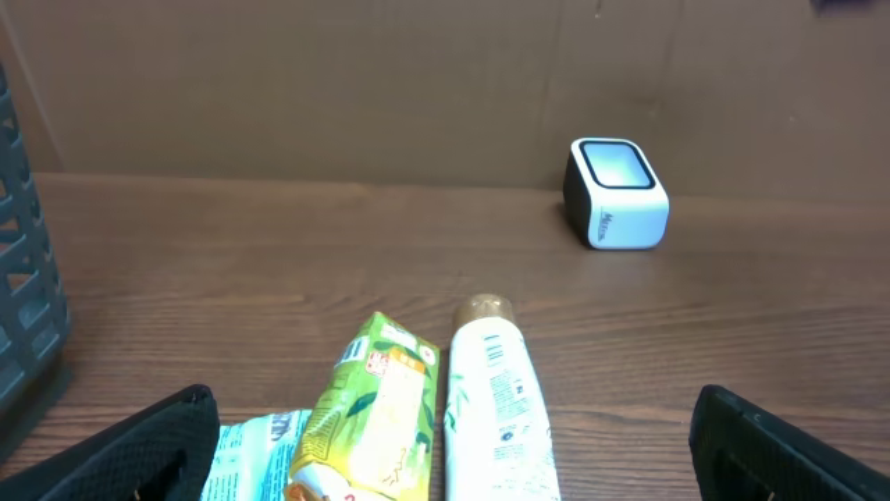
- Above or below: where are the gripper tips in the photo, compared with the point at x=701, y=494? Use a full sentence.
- In the photo, the gripper tips are above the point at x=701, y=494.
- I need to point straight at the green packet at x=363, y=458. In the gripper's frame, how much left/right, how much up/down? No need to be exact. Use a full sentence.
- The alignment correction needed for the green packet at x=363, y=458 in the tool frame is 4cm left and 12cm down.
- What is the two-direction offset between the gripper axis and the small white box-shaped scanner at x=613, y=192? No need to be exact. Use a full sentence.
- To center the small white box-shaped scanner at x=613, y=192 on the tool axis, the gripper moves 18cm right and 8cm down.
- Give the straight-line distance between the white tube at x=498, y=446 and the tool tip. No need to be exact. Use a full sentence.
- The gap between the jaw tips and the white tube at x=498, y=446 is about 16cm.
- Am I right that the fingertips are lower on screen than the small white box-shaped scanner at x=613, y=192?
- Yes.
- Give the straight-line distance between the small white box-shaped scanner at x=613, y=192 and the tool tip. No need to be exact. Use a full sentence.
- The gap between the jaw tips and the small white box-shaped scanner at x=613, y=192 is about 43cm.
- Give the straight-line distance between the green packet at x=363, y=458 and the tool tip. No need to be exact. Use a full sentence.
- The gap between the jaw tips and the green packet at x=363, y=458 is about 15cm.
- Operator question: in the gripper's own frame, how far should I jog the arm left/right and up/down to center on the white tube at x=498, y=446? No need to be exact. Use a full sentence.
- The sideways and vertical offset from the gripper's axis to the white tube at x=498, y=446 is 3cm right and 12cm down.
